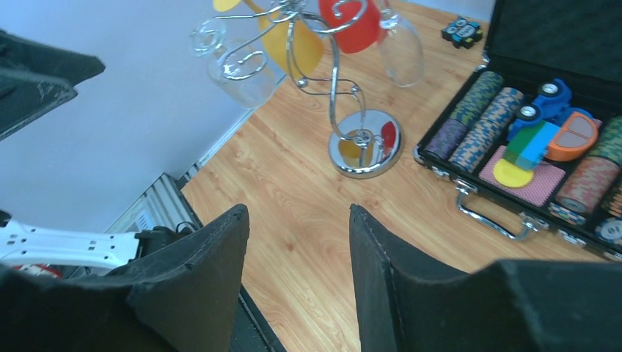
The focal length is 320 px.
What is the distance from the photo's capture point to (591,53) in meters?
0.438

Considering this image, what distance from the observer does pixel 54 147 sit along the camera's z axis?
65.8 centimetres

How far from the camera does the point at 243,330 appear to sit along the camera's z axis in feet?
1.816

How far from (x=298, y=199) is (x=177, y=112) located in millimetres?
394

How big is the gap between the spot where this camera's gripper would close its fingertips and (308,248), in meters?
0.438

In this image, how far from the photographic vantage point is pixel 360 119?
2.042 ft

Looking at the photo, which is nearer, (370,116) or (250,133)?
(370,116)

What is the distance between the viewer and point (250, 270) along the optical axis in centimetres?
60.2

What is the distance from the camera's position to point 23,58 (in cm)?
29.0

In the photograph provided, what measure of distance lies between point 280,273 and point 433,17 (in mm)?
630

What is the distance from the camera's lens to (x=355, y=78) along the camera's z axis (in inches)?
27.88

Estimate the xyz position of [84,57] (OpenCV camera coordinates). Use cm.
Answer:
(-21.9, -11.4, 30.5)

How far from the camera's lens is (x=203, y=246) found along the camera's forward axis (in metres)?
0.094

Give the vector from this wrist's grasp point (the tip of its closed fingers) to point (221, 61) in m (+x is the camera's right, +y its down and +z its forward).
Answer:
(-0.097, -0.154, 0.227)

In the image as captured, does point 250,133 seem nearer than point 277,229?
No

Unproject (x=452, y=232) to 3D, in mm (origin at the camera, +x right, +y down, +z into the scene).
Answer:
(221, 90, 480)

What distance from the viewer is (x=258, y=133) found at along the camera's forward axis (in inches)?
30.03

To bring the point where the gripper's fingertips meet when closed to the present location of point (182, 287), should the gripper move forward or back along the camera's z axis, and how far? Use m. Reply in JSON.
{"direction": "back", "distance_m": 0.078}

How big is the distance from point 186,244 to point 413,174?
0.506m

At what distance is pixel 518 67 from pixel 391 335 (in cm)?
58.7

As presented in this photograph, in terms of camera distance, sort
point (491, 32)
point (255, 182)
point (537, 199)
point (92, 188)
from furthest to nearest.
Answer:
point (92, 188) > point (255, 182) > point (491, 32) > point (537, 199)

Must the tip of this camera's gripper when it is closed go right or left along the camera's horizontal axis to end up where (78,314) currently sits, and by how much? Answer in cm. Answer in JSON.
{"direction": "left", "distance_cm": 2.7}

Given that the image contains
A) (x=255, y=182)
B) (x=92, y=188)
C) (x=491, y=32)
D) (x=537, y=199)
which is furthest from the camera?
(x=92, y=188)

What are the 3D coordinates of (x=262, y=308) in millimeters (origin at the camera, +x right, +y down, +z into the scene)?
(-81, 238, 557)

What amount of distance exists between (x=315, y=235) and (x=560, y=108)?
41.8 cm

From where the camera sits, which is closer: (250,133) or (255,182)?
(255,182)

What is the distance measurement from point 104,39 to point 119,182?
1.135 ft
